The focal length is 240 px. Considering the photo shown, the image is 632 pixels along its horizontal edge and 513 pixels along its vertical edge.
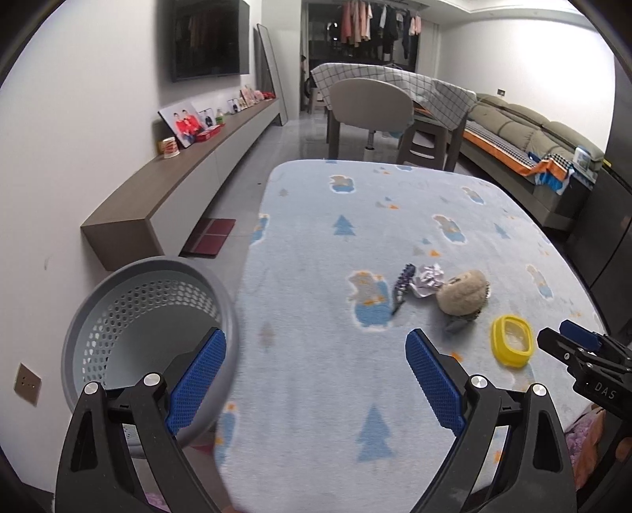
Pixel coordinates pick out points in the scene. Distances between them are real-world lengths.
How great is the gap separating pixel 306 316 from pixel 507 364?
0.846 ft

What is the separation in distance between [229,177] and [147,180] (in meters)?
0.900

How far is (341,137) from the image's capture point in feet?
8.019

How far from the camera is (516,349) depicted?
22.1 centimetres

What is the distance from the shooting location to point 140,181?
0.678 meters

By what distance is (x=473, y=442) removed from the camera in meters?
0.041

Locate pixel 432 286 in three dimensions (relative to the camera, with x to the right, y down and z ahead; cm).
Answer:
(14.2, 2.7, 27.2)

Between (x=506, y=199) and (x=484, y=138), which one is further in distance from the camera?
(x=484, y=138)

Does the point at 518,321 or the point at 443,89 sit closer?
the point at 518,321

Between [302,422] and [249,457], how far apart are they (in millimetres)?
60

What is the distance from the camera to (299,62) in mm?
2494

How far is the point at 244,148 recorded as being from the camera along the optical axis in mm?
1352

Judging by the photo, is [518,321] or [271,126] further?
[271,126]

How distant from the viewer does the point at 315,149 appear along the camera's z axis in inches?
79.93

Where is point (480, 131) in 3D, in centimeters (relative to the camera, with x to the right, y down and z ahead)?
(155.6, -125.9, 164.9)

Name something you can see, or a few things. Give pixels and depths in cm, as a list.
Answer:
- crumpled silver foil wrapper (427, 278): 27.4 cm
- grey perforated plastic waste basket (130, 316): 30.2 cm

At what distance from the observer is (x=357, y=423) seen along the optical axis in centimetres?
18.0

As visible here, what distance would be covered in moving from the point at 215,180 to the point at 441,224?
93.2 centimetres
